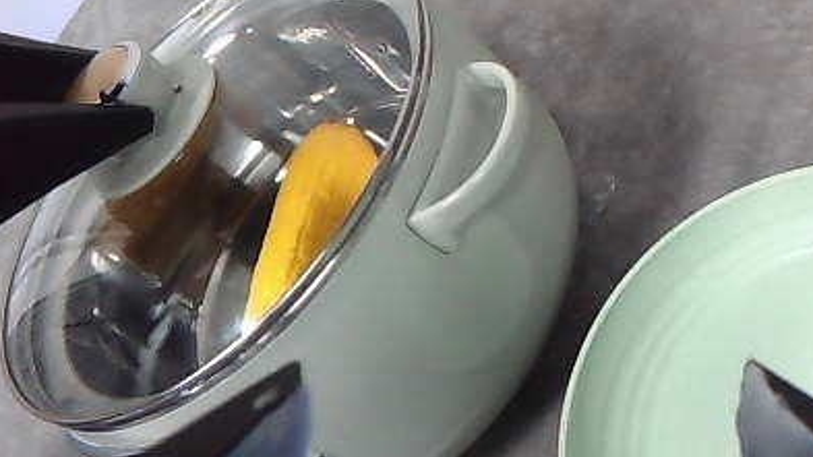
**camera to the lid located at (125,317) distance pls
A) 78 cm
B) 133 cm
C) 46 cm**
C

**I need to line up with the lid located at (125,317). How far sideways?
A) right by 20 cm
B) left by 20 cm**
B

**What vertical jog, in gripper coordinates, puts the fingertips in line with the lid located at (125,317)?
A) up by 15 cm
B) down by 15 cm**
B

